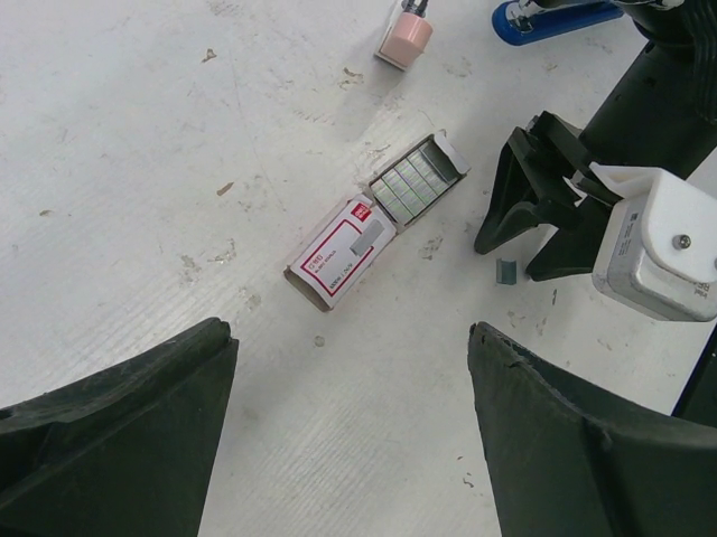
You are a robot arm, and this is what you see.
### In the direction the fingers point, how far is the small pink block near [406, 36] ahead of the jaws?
20.8 cm.

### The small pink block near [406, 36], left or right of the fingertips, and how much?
2.7 cm right.

